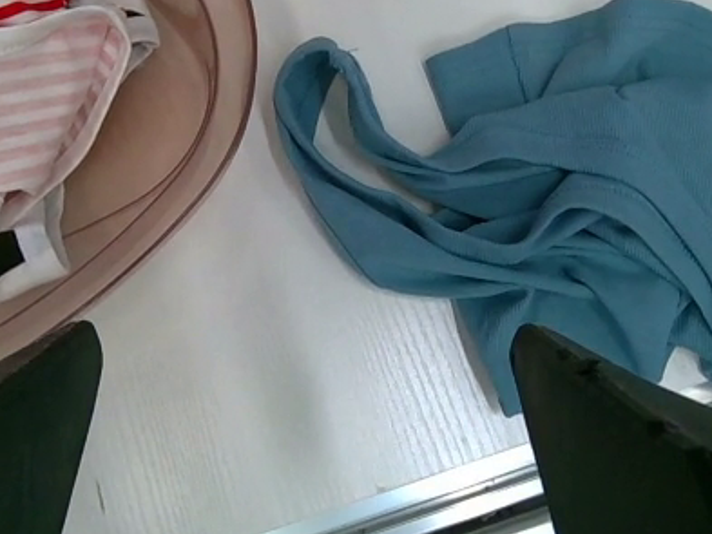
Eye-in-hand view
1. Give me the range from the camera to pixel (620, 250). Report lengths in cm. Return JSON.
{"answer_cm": 35.2}
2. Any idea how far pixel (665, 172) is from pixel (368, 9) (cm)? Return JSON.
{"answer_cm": 18.0}
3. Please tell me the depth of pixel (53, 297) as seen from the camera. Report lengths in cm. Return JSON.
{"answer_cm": 26.9}
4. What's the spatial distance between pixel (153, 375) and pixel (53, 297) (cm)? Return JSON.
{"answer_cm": 10.1}
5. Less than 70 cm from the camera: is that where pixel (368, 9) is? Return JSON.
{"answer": true}
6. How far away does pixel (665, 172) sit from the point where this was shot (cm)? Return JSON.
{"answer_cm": 35.0}
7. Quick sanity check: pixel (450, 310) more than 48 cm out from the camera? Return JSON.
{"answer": false}
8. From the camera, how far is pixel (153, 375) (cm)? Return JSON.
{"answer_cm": 35.9}
